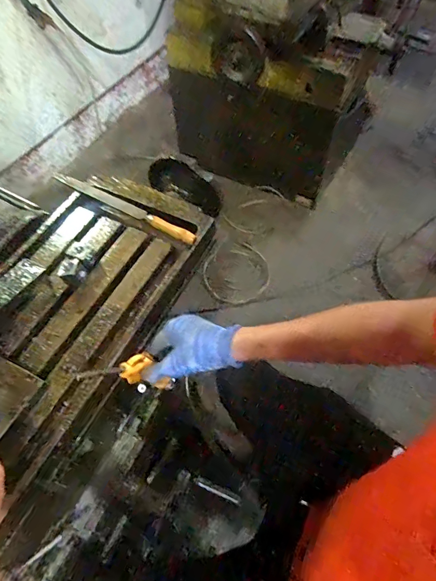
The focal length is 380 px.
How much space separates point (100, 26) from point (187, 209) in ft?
5.607

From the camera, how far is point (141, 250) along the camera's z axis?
1.904ft

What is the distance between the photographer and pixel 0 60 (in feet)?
4.921

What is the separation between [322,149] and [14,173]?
1.382m

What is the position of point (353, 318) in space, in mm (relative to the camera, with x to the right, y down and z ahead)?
(153, 32, 433)

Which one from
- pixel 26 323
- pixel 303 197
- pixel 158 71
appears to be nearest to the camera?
pixel 26 323

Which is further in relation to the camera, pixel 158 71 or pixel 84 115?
pixel 158 71

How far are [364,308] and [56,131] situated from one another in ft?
6.328

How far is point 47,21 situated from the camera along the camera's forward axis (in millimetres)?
1449

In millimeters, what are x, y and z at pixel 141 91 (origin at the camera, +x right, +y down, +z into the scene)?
(-463, -1207, 2320)

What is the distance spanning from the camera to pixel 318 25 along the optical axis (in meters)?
1.164

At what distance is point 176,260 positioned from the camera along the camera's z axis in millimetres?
574

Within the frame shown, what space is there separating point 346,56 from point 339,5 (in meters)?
0.142

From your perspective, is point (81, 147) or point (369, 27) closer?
point (369, 27)

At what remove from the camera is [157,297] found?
1.783ft

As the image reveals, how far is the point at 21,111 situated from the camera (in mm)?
1682

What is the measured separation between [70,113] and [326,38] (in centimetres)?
130.8

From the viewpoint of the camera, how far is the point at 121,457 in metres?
0.591

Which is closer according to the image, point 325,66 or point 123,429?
point 123,429

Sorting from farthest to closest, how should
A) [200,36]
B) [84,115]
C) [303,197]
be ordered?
[84,115], [303,197], [200,36]

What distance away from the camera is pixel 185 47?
1544mm

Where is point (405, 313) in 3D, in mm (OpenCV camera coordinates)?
(200, 25, 410)

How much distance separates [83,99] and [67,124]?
0.495 ft
